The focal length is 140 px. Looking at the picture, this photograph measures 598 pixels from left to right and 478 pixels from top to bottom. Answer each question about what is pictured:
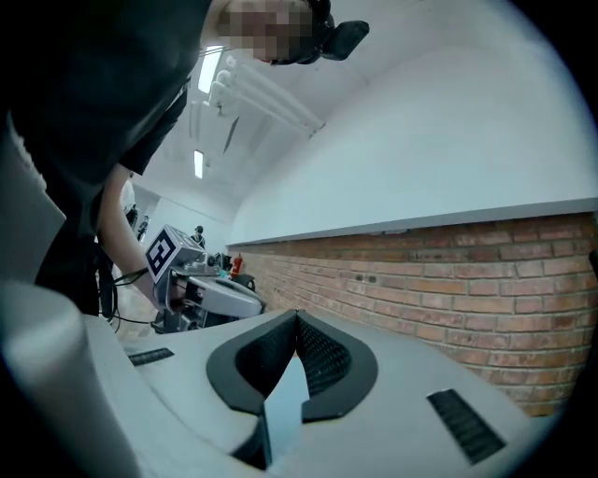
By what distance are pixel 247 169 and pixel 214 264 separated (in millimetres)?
3236

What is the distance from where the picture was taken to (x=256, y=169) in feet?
9.157

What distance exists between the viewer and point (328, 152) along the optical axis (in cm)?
100.5

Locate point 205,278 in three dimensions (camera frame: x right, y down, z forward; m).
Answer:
(-0.128, 0.053, 0.167)

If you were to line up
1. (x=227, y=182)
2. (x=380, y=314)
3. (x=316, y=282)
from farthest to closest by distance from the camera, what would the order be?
(x=227, y=182)
(x=316, y=282)
(x=380, y=314)

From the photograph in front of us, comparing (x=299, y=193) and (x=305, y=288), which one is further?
(x=299, y=193)

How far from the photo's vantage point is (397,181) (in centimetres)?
48.8

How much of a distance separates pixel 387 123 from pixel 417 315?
3.162ft

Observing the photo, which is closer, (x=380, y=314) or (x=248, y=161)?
(x=380, y=314)

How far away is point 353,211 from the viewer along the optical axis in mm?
642

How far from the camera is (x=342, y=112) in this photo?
3.438 ft

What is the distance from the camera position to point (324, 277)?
0.826 meters

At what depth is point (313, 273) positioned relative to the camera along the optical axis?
2.997 feet

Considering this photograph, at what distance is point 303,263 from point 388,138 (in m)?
0.946

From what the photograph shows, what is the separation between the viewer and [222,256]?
85.66 inches

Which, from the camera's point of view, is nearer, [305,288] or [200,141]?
[305,288]

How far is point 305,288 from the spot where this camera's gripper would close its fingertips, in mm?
865

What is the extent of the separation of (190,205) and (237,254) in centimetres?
216.1

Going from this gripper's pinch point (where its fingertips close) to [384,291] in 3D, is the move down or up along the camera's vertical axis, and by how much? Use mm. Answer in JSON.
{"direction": "down", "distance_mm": 169}

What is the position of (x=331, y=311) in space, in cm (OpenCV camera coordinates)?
(17.0, 38.8, 70.2)

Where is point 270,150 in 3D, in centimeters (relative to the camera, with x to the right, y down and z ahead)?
(-51.2, -156.2, 222.4)

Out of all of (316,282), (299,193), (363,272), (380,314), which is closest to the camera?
(380,314)

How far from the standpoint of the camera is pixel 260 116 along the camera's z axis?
1.633m

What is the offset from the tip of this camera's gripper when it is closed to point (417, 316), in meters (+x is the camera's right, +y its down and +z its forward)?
(0.434, 0.230, 0.280)

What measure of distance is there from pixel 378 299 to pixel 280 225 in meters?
0.953

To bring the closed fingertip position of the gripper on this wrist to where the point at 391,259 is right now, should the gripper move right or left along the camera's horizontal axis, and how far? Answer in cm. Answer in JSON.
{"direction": "right", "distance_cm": 40.6}

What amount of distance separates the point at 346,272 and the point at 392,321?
330 mm
